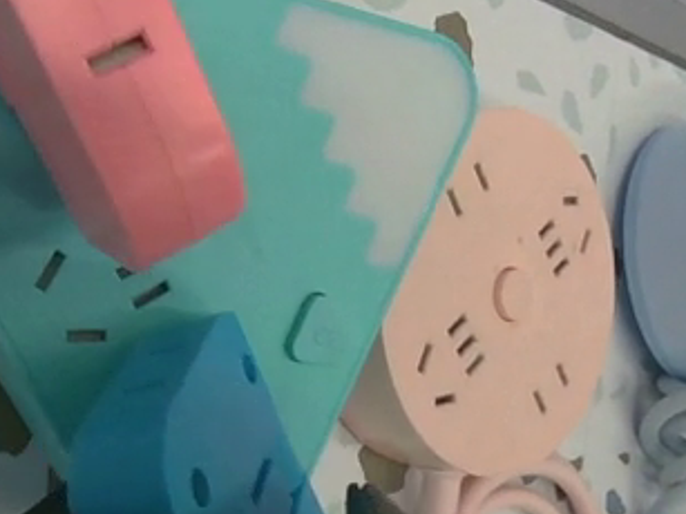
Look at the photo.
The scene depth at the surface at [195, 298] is 15.9 cm.
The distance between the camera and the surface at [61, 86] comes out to 10.7 cm.
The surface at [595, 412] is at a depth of 32.0 cm.
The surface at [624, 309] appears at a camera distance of 33.0 cm.
